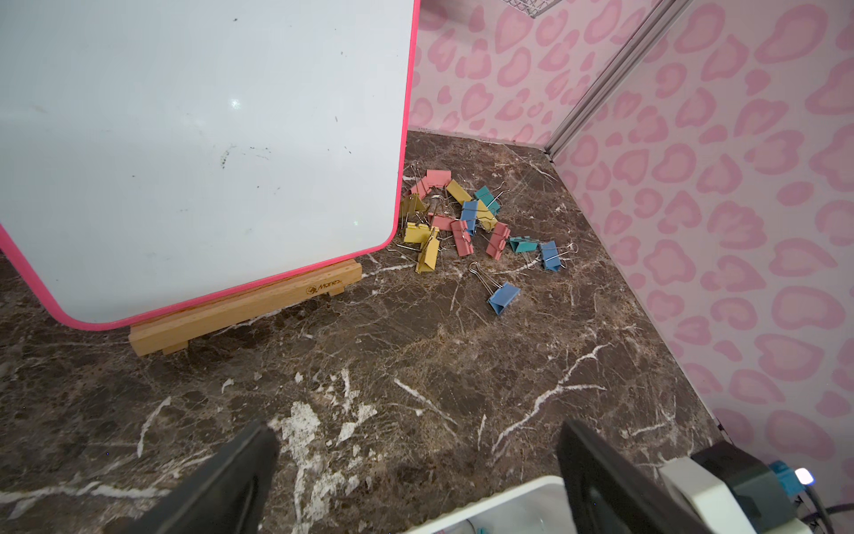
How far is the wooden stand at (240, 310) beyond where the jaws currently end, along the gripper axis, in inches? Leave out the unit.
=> 5.9
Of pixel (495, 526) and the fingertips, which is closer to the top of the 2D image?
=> the fingertips
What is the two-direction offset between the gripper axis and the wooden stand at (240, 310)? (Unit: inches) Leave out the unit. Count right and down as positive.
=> (-6.0, 2.4)
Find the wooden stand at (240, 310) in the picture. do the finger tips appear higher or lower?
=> lower
